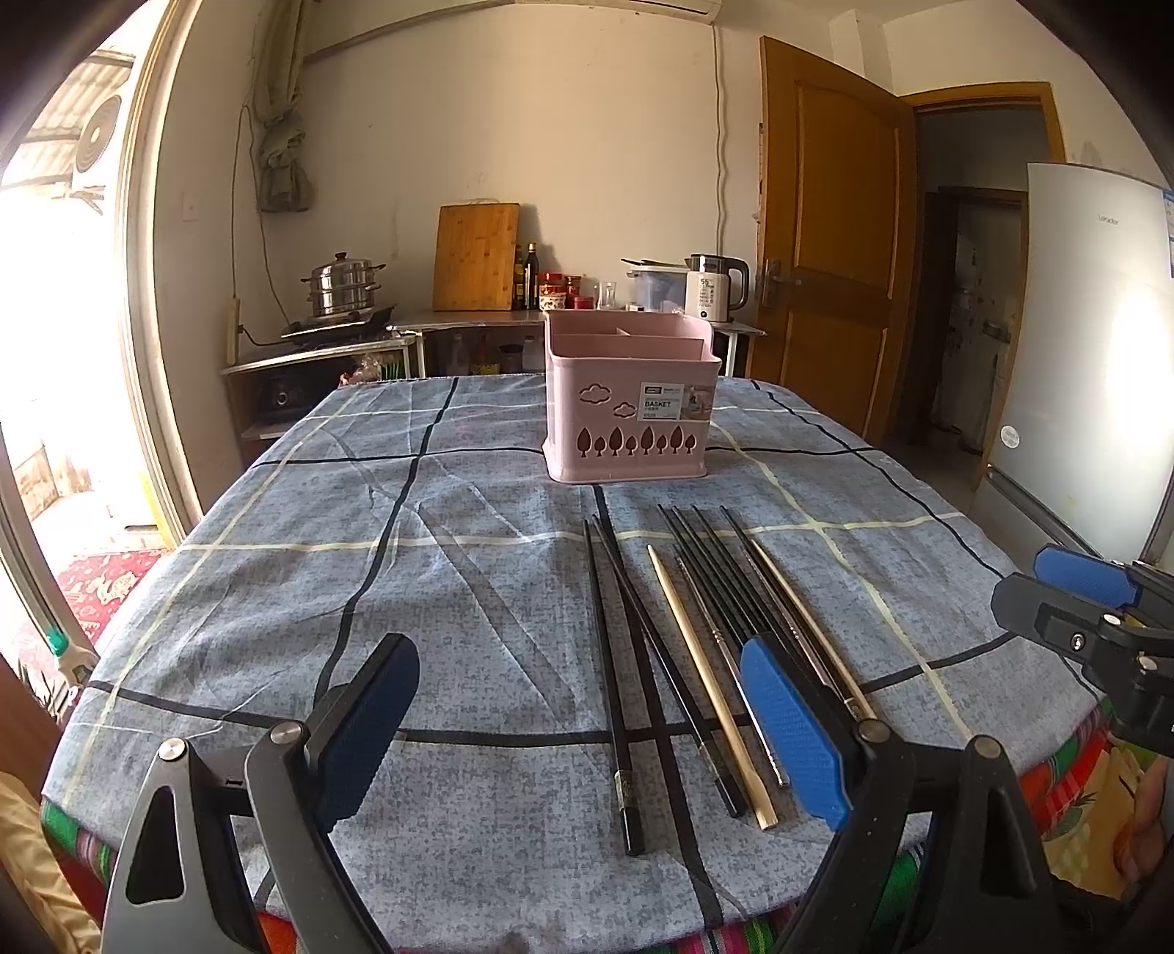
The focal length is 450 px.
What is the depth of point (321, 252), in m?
1.374
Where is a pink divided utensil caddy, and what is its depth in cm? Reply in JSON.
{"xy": [629, 379], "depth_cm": 35.5}
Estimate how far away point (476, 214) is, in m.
1.395
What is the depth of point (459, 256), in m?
1.457
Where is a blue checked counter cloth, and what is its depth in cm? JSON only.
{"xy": [409, 508], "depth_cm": 34.1}
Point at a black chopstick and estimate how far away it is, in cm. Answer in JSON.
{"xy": [625, 793], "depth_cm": 15.6}
